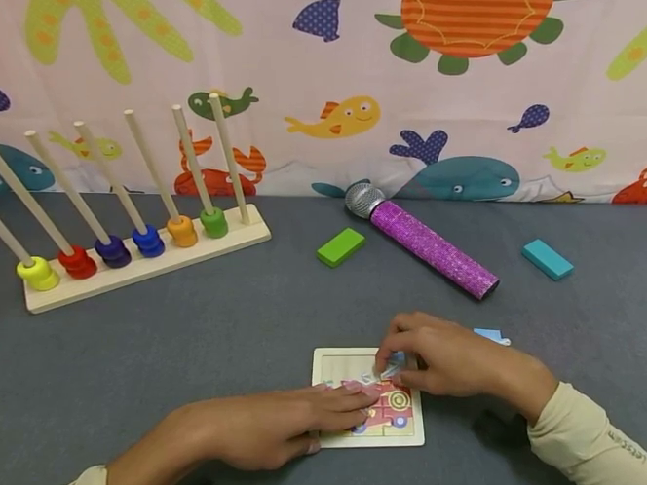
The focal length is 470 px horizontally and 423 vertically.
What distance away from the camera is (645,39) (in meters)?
0.458

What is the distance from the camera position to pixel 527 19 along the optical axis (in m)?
0.456

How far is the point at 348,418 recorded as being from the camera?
445 mm

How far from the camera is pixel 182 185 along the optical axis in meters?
0.696

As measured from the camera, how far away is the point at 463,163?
2.021 ft

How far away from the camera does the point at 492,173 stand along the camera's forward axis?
618 mm

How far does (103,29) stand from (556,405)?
22.87 inches

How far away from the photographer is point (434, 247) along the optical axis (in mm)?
568

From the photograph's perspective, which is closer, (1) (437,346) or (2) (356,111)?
(1) (437,346)

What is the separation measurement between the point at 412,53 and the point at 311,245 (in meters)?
0.281

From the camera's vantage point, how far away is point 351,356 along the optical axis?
0.512 metres

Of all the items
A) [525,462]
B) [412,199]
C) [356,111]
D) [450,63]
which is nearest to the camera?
[525,462]

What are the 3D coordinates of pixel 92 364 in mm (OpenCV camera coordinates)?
(-237, 140, 527)

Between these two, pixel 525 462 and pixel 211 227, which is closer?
pixel 525 462

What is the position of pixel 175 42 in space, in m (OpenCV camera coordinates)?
(-0.156, -0.237, 0.522)

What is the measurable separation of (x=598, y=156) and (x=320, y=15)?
0.401m

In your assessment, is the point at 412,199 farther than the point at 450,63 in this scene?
Yes

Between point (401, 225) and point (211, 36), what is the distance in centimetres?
32.0

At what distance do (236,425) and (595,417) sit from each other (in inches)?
11.12

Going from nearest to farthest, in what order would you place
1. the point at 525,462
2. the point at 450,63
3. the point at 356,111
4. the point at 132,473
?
the point at 132,473 → the point at 525,462 → the point at 450,63 → the point at 356,111

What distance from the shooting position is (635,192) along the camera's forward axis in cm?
64.5

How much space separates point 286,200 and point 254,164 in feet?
0.235

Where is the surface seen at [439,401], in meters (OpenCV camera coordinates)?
(0.116, 0.177, 0.467)
